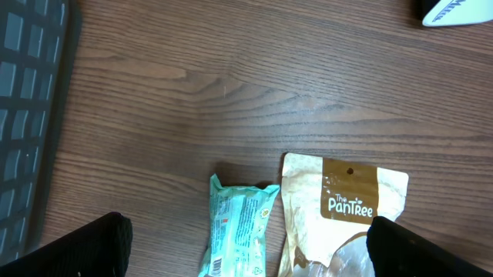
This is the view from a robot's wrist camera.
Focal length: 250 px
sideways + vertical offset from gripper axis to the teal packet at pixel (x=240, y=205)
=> The alignment correction needed for the teal packet at pixel (x=240, y=205) in the end effector's frame is 0.3 inches to the left and 4.3 inches down.
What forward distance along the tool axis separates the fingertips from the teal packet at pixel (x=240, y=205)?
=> 5.4 inches more.
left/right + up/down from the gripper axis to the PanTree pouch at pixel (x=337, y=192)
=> To line the gripper up with the PanTree pouch at pixel (x=337, y=192) in its own frame, it should move 3.9 inches to the right and 4.0 inches down.
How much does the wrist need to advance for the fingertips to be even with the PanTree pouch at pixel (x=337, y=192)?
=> 5.9 inches ahead.
